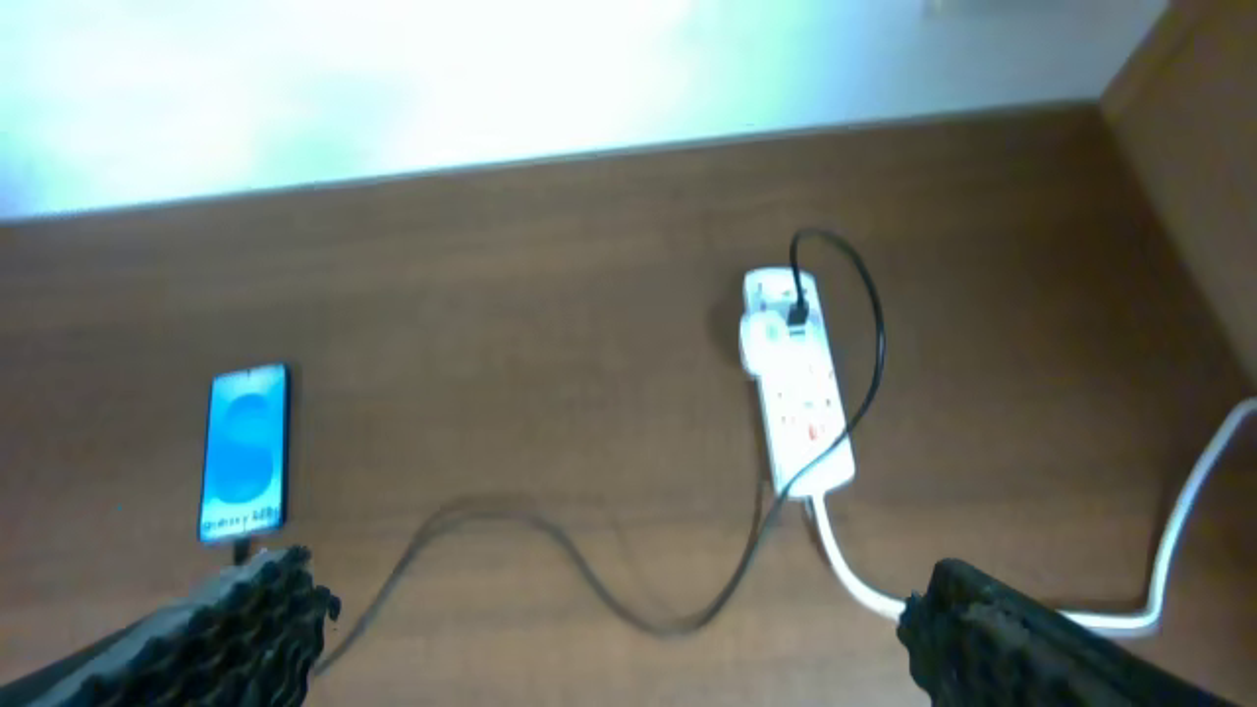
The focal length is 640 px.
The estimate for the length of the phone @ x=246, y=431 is 0.160 m.
